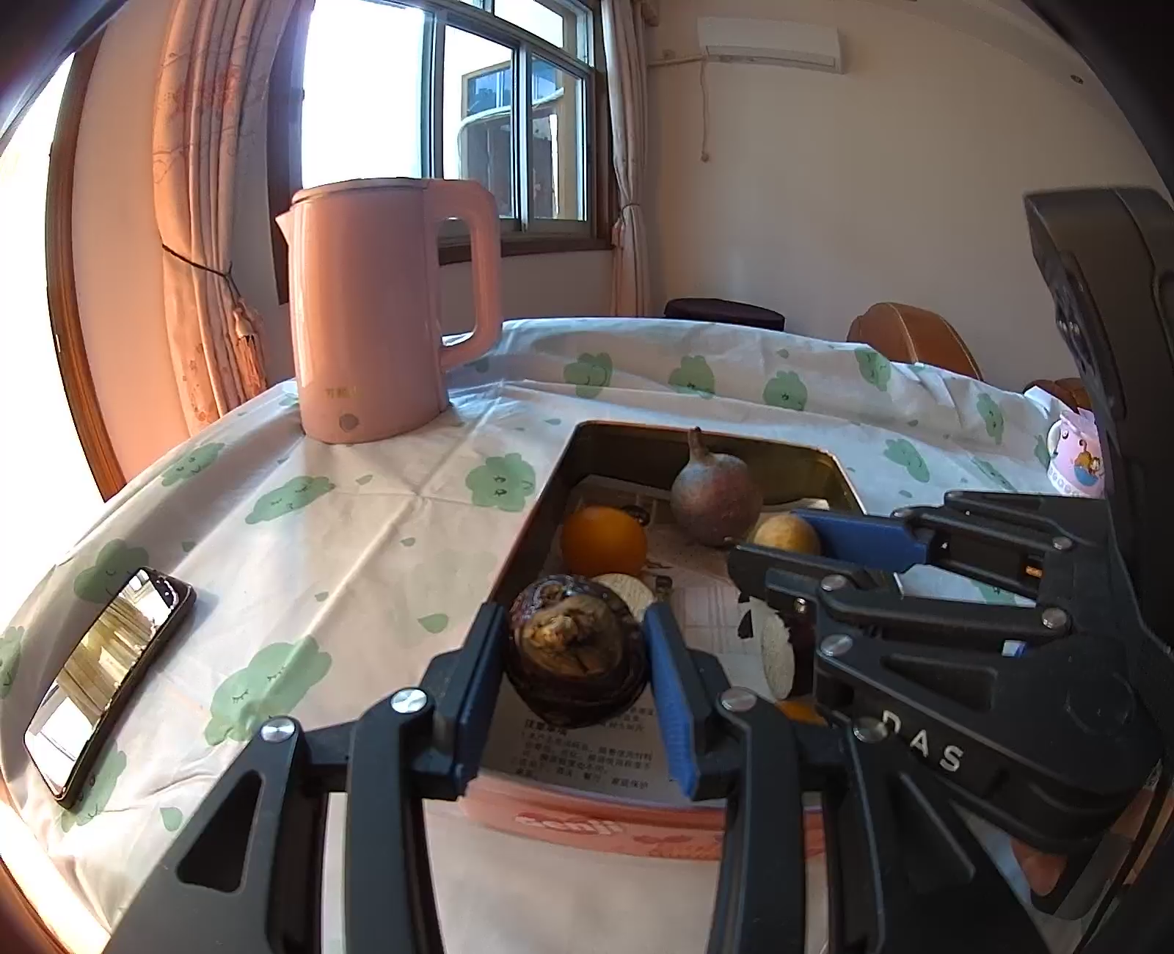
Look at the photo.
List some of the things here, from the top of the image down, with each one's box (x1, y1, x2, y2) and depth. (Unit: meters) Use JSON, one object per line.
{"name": "pink electric kettle", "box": [277, 178, 502, 443], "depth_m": 0.313}
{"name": "black stool", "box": [664, 298, 785, 331], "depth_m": 1.905}
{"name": "brown chair", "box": [846, 302, 982, 381], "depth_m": 1.092}
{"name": "purple round fruit", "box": [671, 428, 762, 547], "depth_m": 0.204}
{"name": "orange fruit", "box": [561, 506, 647, 578], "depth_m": 0.188}
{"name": "yellow fruit", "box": [753, 513, 821, 556], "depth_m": 0.138}
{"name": "purple round fruit", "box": [505, 575, 649, 728], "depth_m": 0.100}

